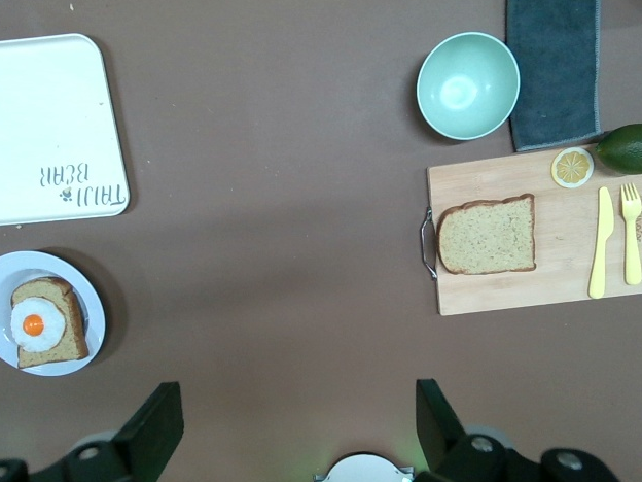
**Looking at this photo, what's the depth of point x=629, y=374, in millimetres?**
641

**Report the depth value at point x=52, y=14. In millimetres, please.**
578

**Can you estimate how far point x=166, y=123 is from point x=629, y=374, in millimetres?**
841

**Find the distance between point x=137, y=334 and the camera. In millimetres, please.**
685

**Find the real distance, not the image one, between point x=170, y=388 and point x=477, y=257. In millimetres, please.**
550

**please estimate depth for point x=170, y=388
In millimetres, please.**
145

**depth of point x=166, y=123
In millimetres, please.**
602

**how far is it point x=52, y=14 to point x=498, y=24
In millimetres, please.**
636

